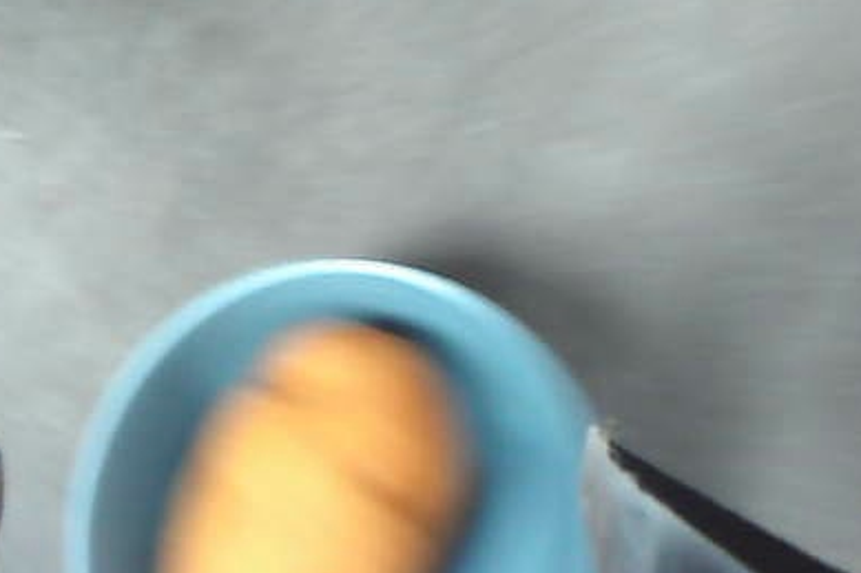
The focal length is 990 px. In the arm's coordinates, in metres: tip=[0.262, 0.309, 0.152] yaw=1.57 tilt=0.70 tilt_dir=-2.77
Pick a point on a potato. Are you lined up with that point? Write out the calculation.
Potato: pixel (310, 516)
Where the gripper would land if lowered vertically: (419, 496)
Offset right in the image ~ -0.022 m
Offset up in the image ~ -0.004 m
Image right, in the arm's axes = (cos(yaw), sin(yaw)) = (cos(1.57), sin(1.57)) = (0.001, 1.000)
Image up, in the arm's axes = (-sin(yaw), cos(yaw)) = (-1.000, 0.001)
Move = offset right * image right + offset up * image up = -0.022 * (0.001, 1.000) + (-0.004) * (-1.000, 0.001) = (0.004, -0.022) m
Goal = tip + move = (0.262, 0.309) + (0.004, -0.022) = (0.266, 0.287) m
Distance to move = sqrt(0.004**2 + (-0.022)**2) = 0.022 m
Lined up (within 0.02 m)? 0.022 >= 0.02, so no
